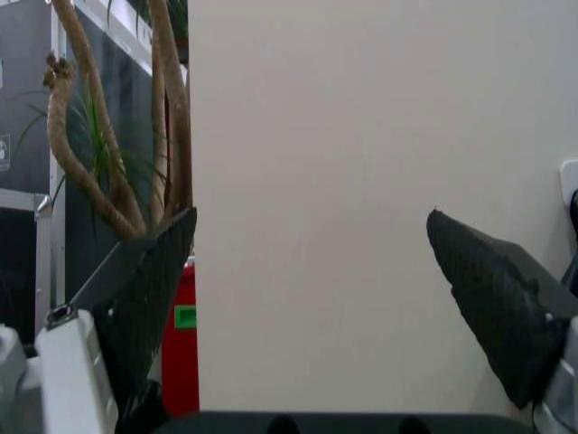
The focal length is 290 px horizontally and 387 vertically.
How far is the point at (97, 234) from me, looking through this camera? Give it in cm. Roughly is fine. The camera is 108 cm from the point at (97, 234).
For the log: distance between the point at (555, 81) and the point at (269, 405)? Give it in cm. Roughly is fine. My estimate is 57 cm.
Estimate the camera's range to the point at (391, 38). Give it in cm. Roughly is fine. Estimated at 48 cm.
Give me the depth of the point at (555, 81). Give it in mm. Approximately 430 mm.
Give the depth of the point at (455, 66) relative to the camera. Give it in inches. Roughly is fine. About 18 in from the camera.
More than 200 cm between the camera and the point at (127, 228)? nope
